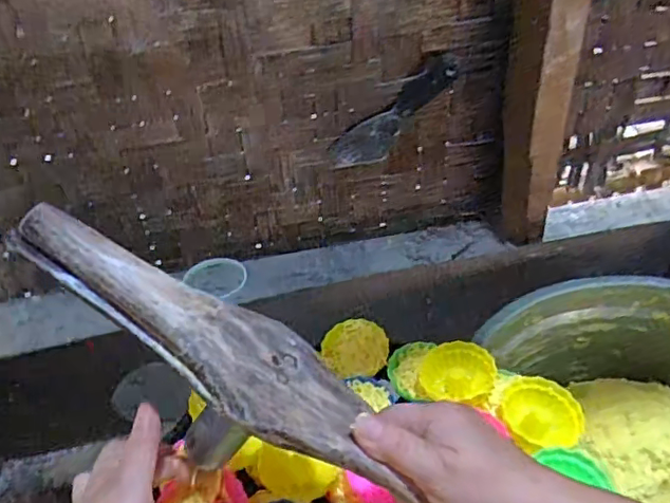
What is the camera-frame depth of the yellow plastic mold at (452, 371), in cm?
50.5
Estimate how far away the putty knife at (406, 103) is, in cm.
74.4
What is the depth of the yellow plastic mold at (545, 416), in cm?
46.1
